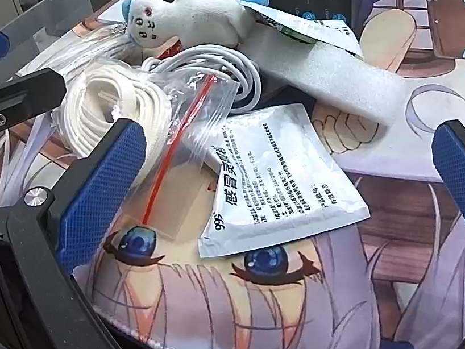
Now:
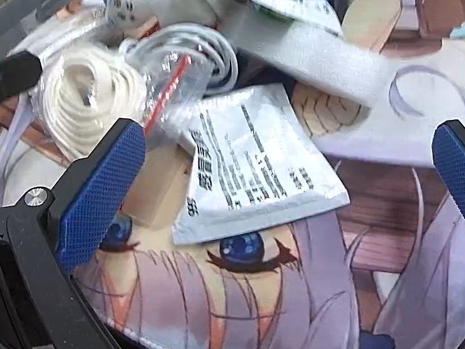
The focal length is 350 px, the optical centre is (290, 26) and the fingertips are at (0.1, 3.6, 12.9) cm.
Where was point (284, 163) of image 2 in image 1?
[307, 179]
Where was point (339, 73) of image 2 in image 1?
[359, 93]
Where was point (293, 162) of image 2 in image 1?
[315, 179]
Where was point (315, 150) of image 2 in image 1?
[336, 167]
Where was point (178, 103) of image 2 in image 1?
[203, 122]
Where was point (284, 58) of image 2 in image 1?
[306, 78]
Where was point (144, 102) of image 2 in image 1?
[169, 120]
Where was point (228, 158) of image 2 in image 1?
[252, 174]
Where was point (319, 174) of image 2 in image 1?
[340, 190]
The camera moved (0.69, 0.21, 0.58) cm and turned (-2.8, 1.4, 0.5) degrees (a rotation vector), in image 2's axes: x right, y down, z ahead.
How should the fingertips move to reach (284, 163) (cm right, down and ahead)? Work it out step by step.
Same point in image 1: (307, 179)
Lens distortion: too large to triangulate
Estimated depth ≈ 13.8 cm
Right of the camera ≈ -0.2 cm
Down from the camera ≈ 5.7 cm
Offset = (right, down, depth) − fingertips = (-0.2, 5.7, 13.8) − (0.1, 3.6, 12.9) = (-0.3, 2.1, 0.9) cm
If I closed now, would that point be between the fingertips? no
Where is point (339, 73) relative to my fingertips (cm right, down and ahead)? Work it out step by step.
Same point in image 1: (359, 93)
Lens distortion: too large to triangulate
Estimated depth ≈ 15.4 cm
Right of the camera = (x − centre x) × depth ÷ focal length = (339 − 290) × 15.4 ÷ 350 = 2.2 cm
Down from the camera = (y − centre y) × depth ÷ focal length = (73 − 26) × 15.4 ÷ 350 = 2.1 cm
Offset = (right, down, depth) − fingertips = (2.2, 2.1, 15.4) − (0.1, 3.6, 12.9) = (2.1, -1.5, 2.5) cm
If I closed now, would that point be between the fingertips? no
